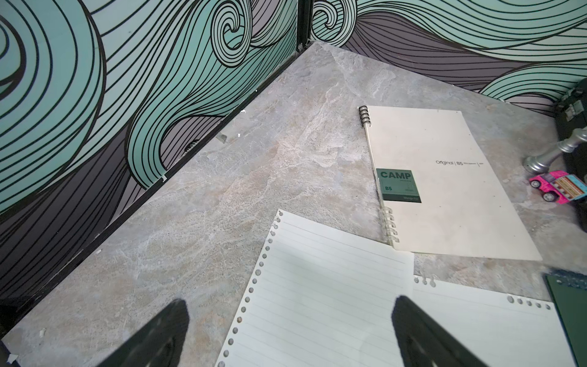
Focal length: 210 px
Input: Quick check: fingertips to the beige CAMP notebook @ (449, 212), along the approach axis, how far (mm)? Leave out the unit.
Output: 177
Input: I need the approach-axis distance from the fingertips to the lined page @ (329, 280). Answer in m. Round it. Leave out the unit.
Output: 0.11
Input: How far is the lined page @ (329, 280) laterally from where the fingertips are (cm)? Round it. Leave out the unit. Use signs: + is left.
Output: -5
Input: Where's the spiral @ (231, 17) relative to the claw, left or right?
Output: left
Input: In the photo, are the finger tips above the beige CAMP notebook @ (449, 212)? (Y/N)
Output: N
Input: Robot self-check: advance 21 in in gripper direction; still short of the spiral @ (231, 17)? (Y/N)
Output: N
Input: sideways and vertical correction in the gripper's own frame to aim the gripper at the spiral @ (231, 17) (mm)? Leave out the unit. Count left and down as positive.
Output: (102, -175)
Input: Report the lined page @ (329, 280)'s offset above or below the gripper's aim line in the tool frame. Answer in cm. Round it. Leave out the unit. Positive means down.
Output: 11
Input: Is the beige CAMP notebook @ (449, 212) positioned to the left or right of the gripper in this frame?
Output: right
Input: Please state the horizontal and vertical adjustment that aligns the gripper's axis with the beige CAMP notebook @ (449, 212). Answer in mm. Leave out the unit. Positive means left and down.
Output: (-222, 69)
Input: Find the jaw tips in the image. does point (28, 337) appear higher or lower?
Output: lower
